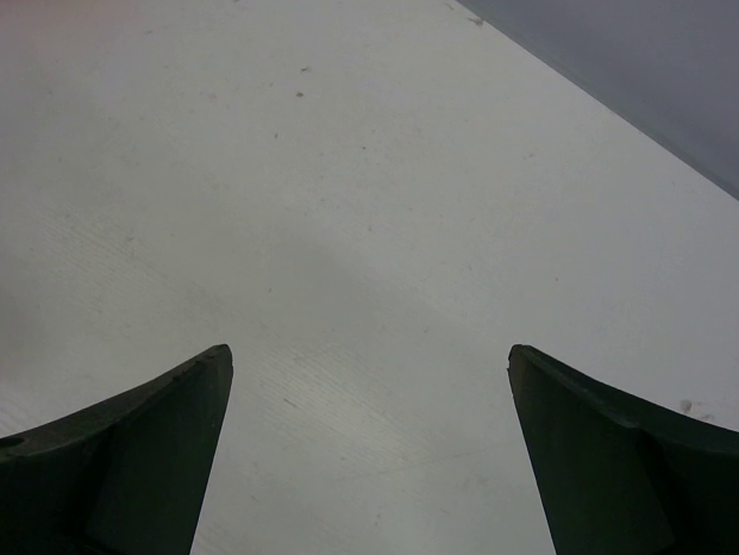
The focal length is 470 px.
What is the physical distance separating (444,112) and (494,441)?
289mm

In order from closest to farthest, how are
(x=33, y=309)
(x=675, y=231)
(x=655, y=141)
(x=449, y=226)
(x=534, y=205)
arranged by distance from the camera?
1. (x=33, y=309)
2. (x=449, y=226)
3. (x=534, y=205)
4. (x=675, y=231)
5. (x=655, y=141)

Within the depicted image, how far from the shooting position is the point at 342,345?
1.116ft

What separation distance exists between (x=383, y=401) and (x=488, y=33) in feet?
1.262

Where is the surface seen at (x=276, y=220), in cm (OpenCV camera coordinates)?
(-7.1, -4.3, 35.9)

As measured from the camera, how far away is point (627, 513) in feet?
0.259

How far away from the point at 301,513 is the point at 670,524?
0.273 meters

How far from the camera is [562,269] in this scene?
0.406m

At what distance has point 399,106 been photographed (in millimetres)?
422

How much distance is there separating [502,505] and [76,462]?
0.324 meters

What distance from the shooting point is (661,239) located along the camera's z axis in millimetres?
443

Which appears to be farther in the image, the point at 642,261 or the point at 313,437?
the point at 642,261

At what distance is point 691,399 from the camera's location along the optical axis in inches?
15.48

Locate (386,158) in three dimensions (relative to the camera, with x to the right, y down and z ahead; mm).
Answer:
(14, -101, 400)

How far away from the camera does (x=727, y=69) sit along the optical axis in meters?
0.433

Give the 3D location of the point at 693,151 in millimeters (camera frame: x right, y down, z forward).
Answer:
(354, -137, 502)

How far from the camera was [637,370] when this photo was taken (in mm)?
390

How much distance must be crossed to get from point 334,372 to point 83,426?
255 millimetres

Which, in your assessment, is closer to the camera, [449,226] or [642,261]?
[449,226]

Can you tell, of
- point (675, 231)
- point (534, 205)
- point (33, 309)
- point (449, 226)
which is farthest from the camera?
point (675, 231)

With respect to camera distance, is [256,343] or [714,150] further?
[714,150]

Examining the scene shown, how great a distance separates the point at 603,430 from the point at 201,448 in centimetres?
9.5

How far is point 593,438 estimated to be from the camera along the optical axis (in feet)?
0.301
